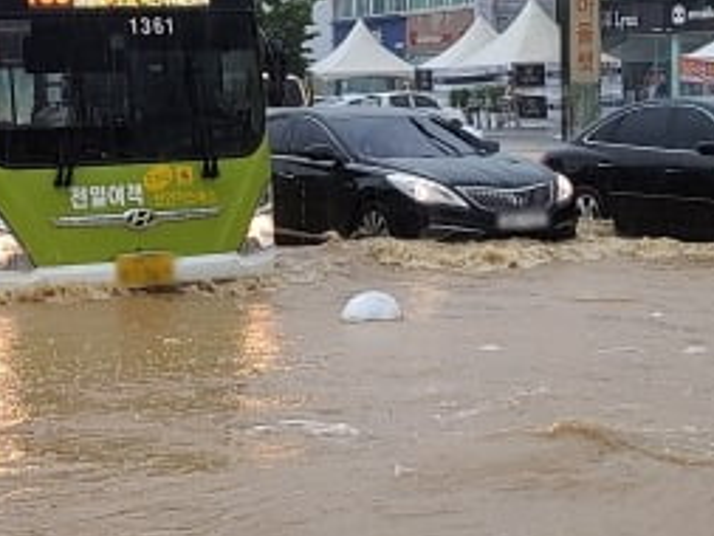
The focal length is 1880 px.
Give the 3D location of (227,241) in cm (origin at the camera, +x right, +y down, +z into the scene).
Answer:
(-92, -19, 1334)

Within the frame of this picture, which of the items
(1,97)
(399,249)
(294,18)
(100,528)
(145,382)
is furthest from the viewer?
(294,18)

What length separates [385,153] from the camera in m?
16.6

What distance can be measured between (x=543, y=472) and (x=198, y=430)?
5.99ft

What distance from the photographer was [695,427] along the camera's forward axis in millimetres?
8603

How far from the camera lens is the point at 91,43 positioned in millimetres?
12660

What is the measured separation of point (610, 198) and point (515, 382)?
26.0ft

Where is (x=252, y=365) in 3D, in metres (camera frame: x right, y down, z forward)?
(-0.58, 0.54, 10.53)

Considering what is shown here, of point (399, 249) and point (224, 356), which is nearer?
point (224, 356)

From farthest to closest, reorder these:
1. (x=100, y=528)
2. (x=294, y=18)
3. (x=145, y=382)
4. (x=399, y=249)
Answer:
(x=294, y=18) > (x=399, y=249) > (x=145, y=382) > (x=100, y=528)

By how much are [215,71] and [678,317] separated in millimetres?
3616

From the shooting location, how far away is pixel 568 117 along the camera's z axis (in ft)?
113

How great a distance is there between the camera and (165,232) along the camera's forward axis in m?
13.0

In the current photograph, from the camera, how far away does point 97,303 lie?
12648 millimetres

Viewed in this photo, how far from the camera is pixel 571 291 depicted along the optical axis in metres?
13.8

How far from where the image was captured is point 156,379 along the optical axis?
10.1 metres

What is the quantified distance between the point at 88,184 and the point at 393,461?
5.31 m

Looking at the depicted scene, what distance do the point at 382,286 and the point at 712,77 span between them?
4493 centimetres

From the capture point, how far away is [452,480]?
296 inches

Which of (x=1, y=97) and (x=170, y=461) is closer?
(x=170, y=461)

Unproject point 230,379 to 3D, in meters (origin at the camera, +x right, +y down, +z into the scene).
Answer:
(-0.68, 0.60, 10.10)

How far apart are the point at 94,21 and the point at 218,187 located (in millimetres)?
1473

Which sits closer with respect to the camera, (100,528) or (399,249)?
(100,528)
